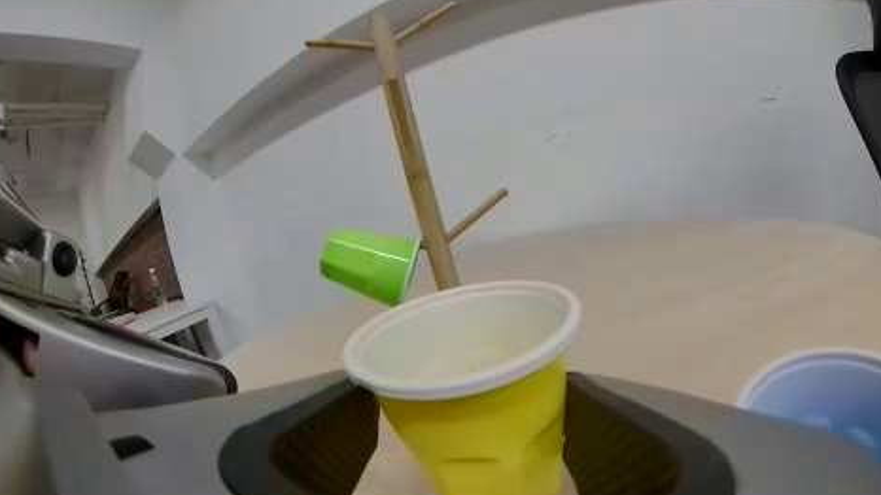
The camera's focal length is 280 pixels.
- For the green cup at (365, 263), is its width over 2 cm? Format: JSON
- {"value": true}
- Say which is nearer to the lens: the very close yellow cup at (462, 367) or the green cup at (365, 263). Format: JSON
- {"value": "very close yellow cup"}
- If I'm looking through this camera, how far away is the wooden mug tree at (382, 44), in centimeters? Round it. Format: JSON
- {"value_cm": 22}
